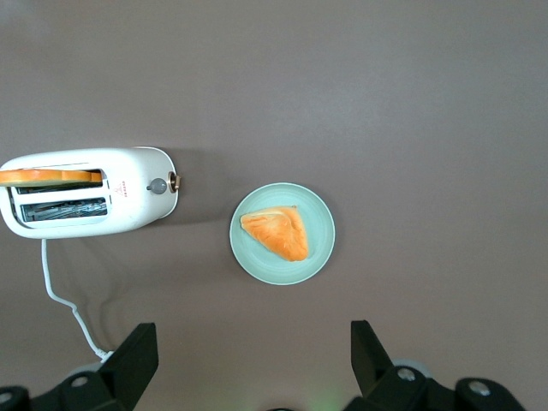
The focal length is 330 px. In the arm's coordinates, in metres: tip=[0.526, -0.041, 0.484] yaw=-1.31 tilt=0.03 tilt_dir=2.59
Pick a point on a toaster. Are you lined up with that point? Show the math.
Toaster: at (134, 193)
Where the gripper would land: (279, 196)
Offset right in the image ≈ -0.207 m
Offset up in the image ≈ 0.028 m
Image right, in the arm's axes = (cos(yaw), sin(yaw)) = (cos(-1.31), sin(-1.31)) = (0.258, -0.966)
Image up, in the arm's axes = (-sin(yaw), cos(yaw)) = (0.966, 0.258)
Move = offset right * image right + offset up * image up = -0.207 * (0.258, -0.966) + 0.028 * (0.966, 0.258) = (-0.026, 0.207) m
New position = tip + move = (0.526, -0.041) + (-0.026, 0.207) = (0.500, 0.166) m
Length of the move = sqrt((-0.026)^2 + 0.207^2) = 0.209 m
Lined up (within 0.02 m)? 0.209 >= 0.02, so no
